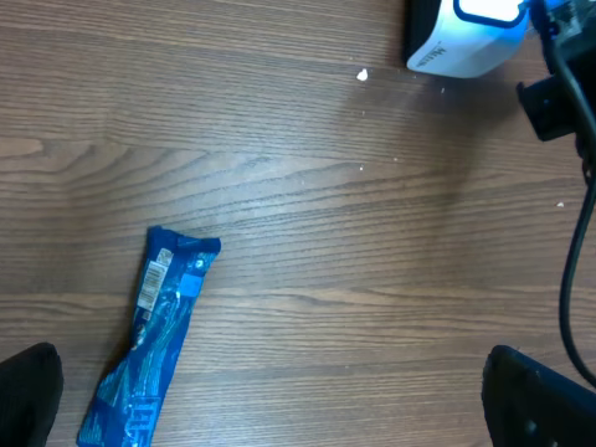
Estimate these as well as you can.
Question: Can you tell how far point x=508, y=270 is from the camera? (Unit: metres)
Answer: 0.446 metres

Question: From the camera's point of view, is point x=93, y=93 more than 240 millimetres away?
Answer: yes

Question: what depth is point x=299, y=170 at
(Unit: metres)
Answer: 0.374 metres

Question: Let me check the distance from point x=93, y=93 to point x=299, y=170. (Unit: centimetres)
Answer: 18.7 centimetres

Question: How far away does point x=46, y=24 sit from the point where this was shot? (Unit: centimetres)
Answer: 30.8 centimetres

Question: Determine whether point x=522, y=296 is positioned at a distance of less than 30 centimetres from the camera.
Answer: no

